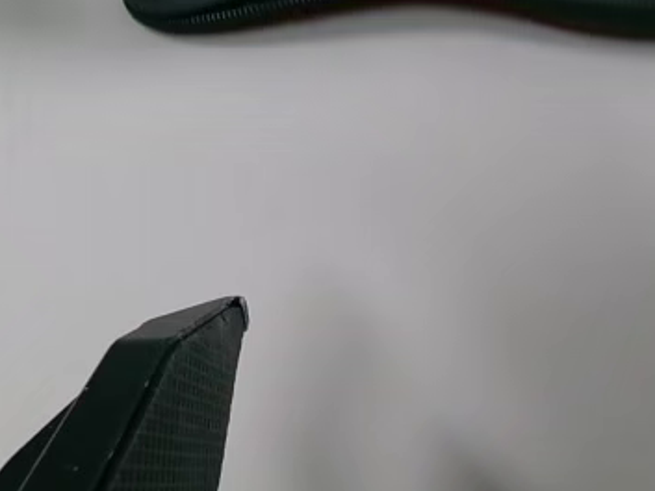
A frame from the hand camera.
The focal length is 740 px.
Q1. Is the point at (x=97, y=2) farther from the camera than the point at (x=138, y=375)?
A1. Yes.

Q2. What's the range from the camera to the point at (x=318, y=45)?
A2. 21.7 cm.

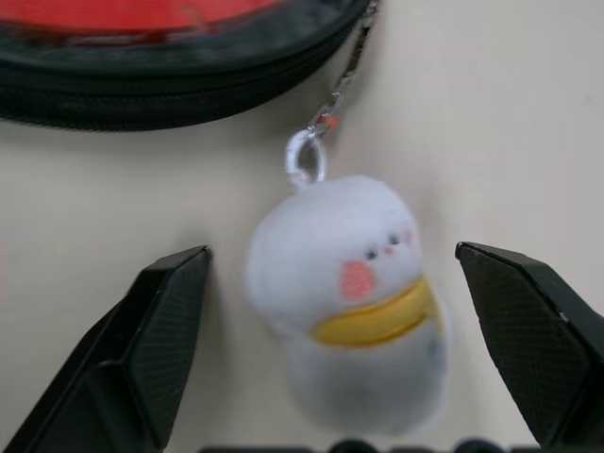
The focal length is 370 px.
Q3. Is the small white plush charm at (x=355, y=302) farther from the camera than the point at (x=137, y=410)?
A3. Yes.

Q4. What's the range from the camera to the point at (x=322, y=267)?
A4. 8.3 cm.

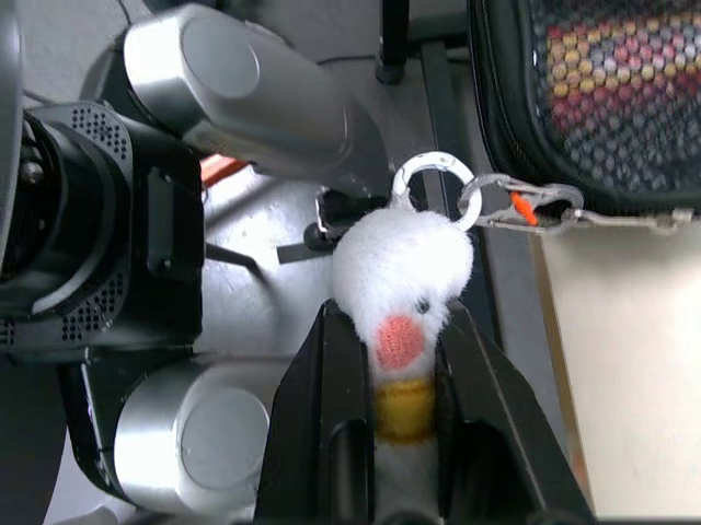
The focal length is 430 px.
Q5. Is the point at (x=655, y=444) farther from the camera than the small white plush charm at (x=401, y=273)?
A5. Yes.

Q6. What's the range from the camera to the point at (x=663, y=155)?
A6. 15.7 cm.

